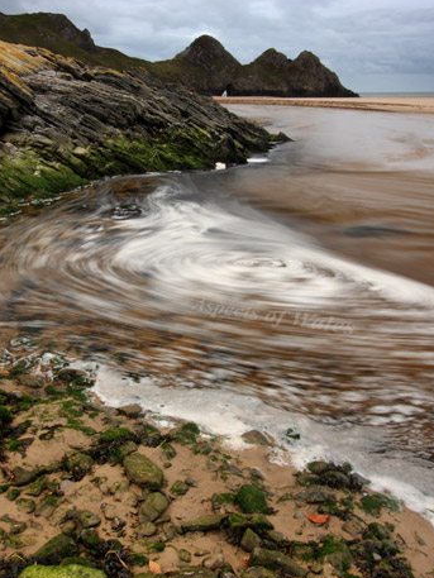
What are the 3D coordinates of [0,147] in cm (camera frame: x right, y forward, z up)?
(-707, 1353, 463)

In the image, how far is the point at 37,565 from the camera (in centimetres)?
228

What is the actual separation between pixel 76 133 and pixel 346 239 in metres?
12.3

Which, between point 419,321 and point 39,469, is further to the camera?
point 419,321

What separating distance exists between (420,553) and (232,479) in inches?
48.6

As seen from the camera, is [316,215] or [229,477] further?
[316,215]

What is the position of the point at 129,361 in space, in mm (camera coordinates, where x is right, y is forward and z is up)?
(-975, 4689, -802)

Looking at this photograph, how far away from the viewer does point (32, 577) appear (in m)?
2.22

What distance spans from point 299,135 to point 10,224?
29560 millimetres

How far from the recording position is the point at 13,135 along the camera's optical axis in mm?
14683

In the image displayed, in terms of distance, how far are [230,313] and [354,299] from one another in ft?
7.07

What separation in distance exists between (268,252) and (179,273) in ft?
7.87

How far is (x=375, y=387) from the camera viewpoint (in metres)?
4.46

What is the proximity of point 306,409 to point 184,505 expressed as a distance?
1.62 m

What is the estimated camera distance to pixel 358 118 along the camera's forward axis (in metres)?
45.4

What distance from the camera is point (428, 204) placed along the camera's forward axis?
43.5 ft

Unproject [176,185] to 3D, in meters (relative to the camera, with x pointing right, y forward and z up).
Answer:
(-1.71, 17.65, 4.36)

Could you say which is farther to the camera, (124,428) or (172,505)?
(124,428)

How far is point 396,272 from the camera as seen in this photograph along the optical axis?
8.28 meters

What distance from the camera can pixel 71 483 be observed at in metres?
2.92

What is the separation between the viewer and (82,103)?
1908 cm

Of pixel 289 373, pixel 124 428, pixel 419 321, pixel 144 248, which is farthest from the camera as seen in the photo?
pixel 144 248

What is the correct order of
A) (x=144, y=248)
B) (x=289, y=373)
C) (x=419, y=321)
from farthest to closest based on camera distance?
(x=144, y=248), (x=419, y=321), (x=289, y=373)
